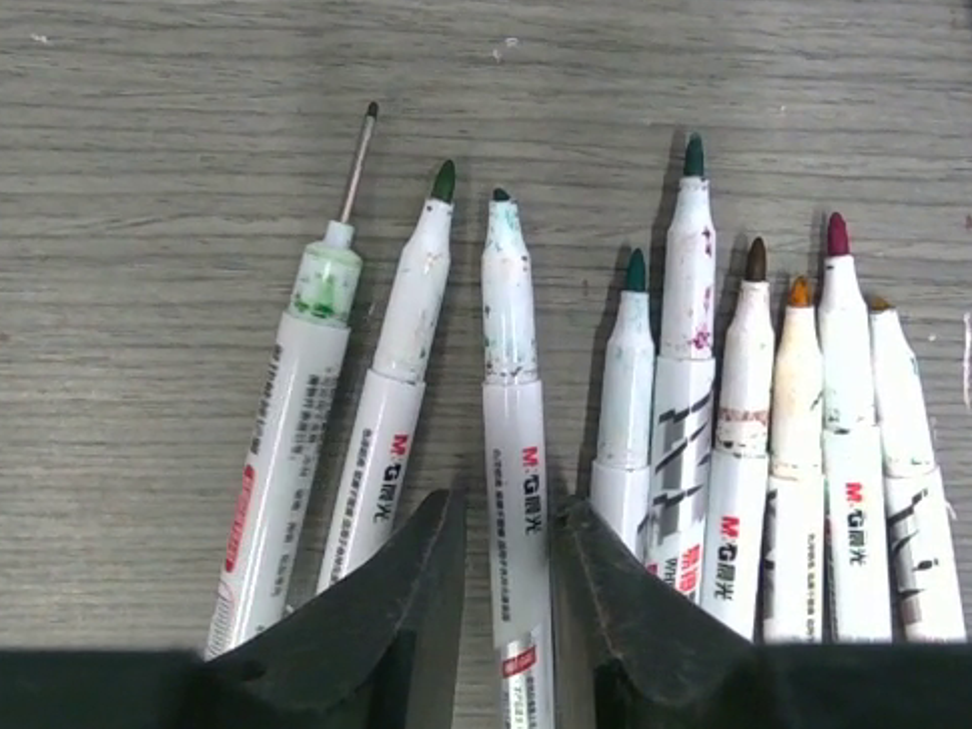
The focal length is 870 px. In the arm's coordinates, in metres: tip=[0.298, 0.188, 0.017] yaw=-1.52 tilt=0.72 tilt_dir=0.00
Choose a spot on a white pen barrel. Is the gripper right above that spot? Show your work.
White pen barrel: at (916, 513)
Where the gripper would land: (503, 514)
Offset right in the picture ≈ 0.072 m
Offset up in the picture ≈ -0.001 m
Picture right, in the arm's axes = (cos(yaw), sin(yaw)) = (cos(-1.52), sin(-1.52)) = (0.051, -0.999)
Picture up, in the arm's axes = (-sin(yaw), cos(yaw)) = (0.999, 0.051)
Move = offset right × picture right + offset up × picture up = 0.072 × (0.051, -0.999) + (-0.001) × (0.999, 0.051) = (0.003, -0.072) m
New position = tip + move = (0.298, 0.188) + (0.003, -0.072) = (0.301, 0.116) m
Length of the move = √(0.003² + (-0.072)²) = 0.072 m
Lined up (within 0.02 m)? 0.072 ≥ 0.02, so no
